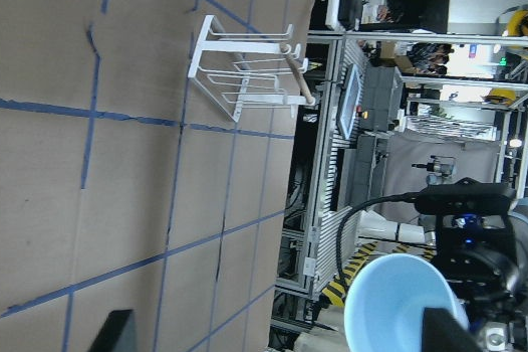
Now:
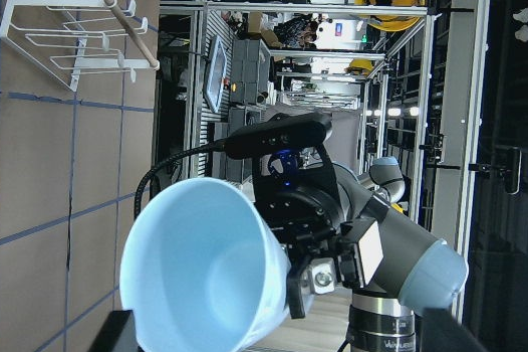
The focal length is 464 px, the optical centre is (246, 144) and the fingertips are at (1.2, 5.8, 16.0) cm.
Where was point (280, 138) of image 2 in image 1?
[466, 203]
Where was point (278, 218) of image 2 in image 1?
[457, 273]
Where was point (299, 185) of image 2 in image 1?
[480, 244]
